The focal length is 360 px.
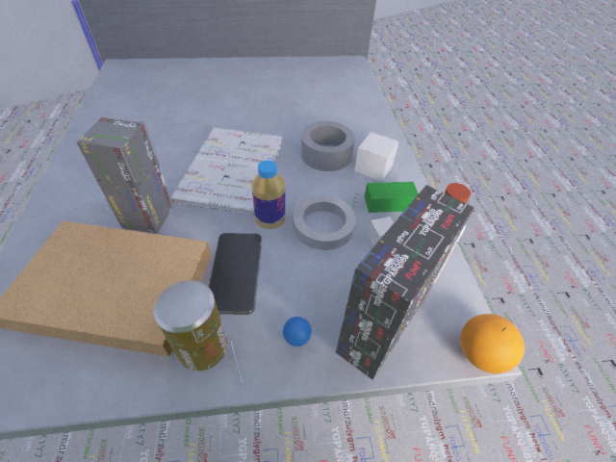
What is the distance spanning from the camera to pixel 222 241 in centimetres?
61.0

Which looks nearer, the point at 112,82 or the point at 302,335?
the point at 302,335

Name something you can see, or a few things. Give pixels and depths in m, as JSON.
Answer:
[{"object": "book", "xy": [226, 170], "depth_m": 0.722}, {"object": "can", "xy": [192, 324], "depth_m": 0.388}, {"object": "phone", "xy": [236, 272], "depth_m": 0.569}]

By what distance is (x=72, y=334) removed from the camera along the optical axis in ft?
1.566

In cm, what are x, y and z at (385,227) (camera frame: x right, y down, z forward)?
(13.0, -0.6, 60.6)

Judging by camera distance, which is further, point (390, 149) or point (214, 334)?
point (390, 149)

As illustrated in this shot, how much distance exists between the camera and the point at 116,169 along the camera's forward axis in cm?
52.4

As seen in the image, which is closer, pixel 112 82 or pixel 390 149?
pixel 390 149

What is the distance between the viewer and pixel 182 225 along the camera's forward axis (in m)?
0.640

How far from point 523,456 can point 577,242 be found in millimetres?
1105

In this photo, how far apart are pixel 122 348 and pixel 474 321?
1.547 feet

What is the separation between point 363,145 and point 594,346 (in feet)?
4.523

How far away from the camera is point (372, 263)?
13.80 inches

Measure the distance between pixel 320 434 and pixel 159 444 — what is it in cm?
51.1

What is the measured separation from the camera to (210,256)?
0.593 metres

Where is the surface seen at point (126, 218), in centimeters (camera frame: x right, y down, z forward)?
(-30.4, -2.2, 60.7)

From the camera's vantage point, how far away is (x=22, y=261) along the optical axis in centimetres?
57.8

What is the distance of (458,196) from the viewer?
1.474 feet
